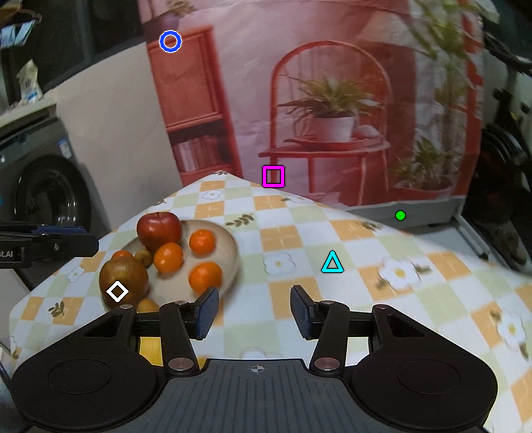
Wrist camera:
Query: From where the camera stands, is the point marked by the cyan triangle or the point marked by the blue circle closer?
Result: the point marked by the cyan triangle
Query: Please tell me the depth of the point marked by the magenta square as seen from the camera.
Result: 82.2 cm
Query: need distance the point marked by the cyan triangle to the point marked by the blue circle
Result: 72.1 cm
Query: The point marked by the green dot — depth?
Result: 92.3 cm
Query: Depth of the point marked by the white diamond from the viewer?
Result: 25.1 cm
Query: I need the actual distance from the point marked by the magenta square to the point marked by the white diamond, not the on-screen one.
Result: 66.5 cm
